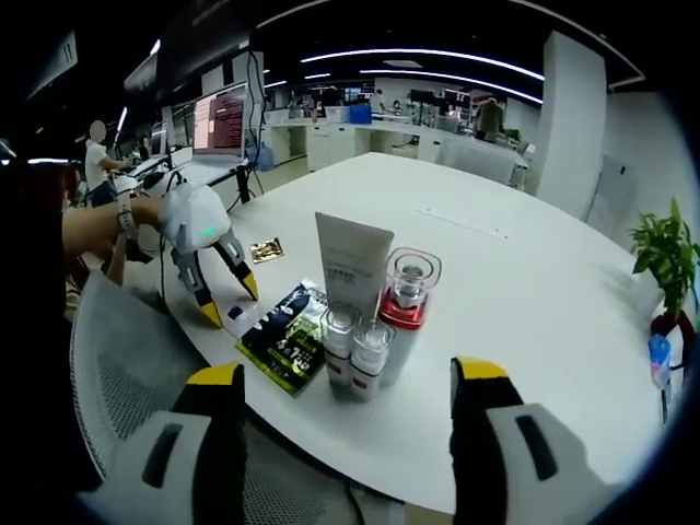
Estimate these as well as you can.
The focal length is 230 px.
Q1. the depth at pixel (339, 156)?
A1. 8.8 ft

Q2. Pixel (345, 345) is how far from the camera?
A2. 0.6 ft

Q3. Camera distance of pixel (277, 182)?
A3. 9.1 ft

